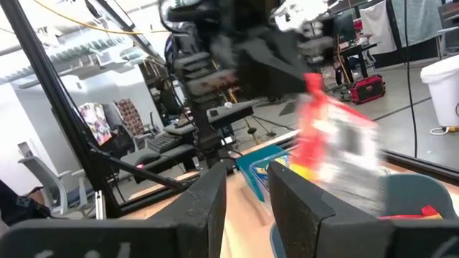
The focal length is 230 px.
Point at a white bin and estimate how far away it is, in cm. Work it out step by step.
Position in the image: (439, 74)
Opposite edges: (439, 61), (439, 124)
Size in pixels = 124 - 61 = 63 px
Real size ≈ 58.6 cm
Depth = focal length × real size / size in pixels = 230 × 58.6 / 63 = 213.9 cm
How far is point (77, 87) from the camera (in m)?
3.991
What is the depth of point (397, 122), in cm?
264.2
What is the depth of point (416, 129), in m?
2.343
